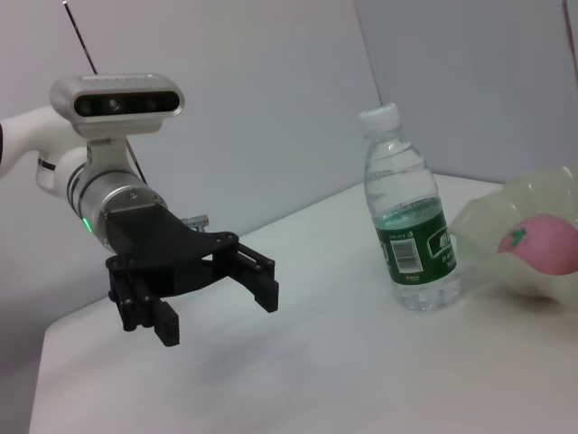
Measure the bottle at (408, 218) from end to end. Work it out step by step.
Actual size ≈ 17.8 cm
Opposite edges: (377, 108), (435, 308)
Apparent size = √((435 - 377)² + (308 - 108)²) = 208 px
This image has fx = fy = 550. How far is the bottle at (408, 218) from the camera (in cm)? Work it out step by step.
Distance from the camera = focal length · actual size / apparent size = 550 · 17.8 / 208 = 47.1 cm
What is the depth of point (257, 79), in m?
0.835
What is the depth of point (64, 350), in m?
0.675
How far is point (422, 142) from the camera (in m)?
0.844
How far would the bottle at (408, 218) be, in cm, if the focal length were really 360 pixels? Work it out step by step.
Distance from the camera = focal length · actual size / apparent size = 360 · 17.8 / 208 = 30.8 cm
